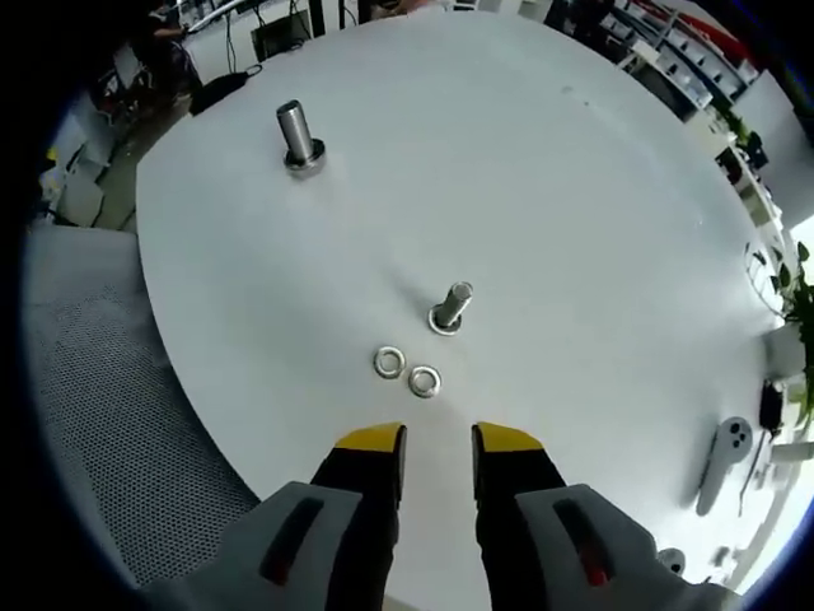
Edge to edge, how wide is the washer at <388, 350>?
1.8cm
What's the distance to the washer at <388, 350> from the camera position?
15.3cm
